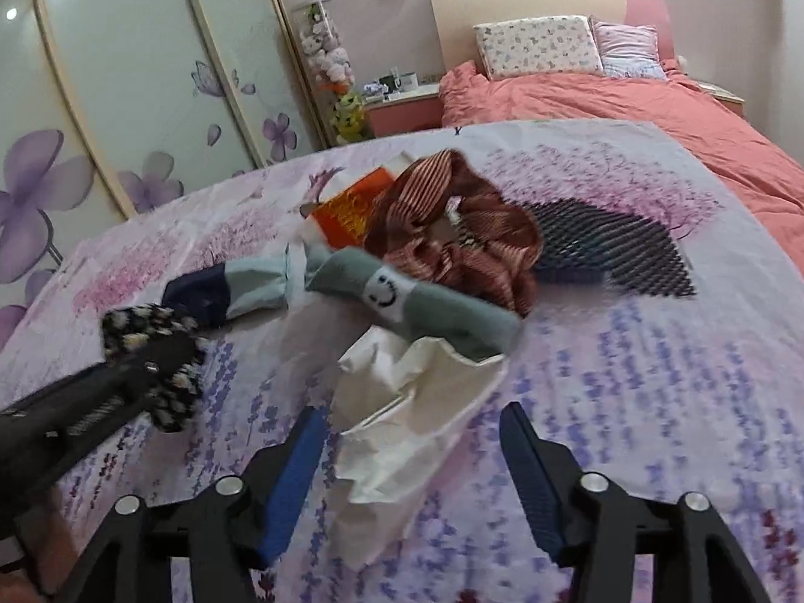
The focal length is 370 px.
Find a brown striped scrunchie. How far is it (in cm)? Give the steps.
Location: (492, 268)
Edges: (380, 195), (540, 251)
Size in the image = sqrt((540 - 380)^2 + (251 - 195)^2) = 170 px
True size: about 8.3 cm
Distance from the camera = focal length * true size / size in the image = 370 * 8.3 / 170 = 18.1 cm
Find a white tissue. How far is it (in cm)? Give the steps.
Location: (406, 400)
Edges: (332, 403), (438, 469)
Size in the image = sqrt((438 - 332)^2 + (469 - 403)^2) = 125 px
True size: about 4.7 cm
Distance from the camera = focal length * true size / size in the image = 370 * 4.7 / 125 = 13.9 cm
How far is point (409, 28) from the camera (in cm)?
164.3
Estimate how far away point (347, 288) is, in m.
0.16
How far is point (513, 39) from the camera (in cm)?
146.6
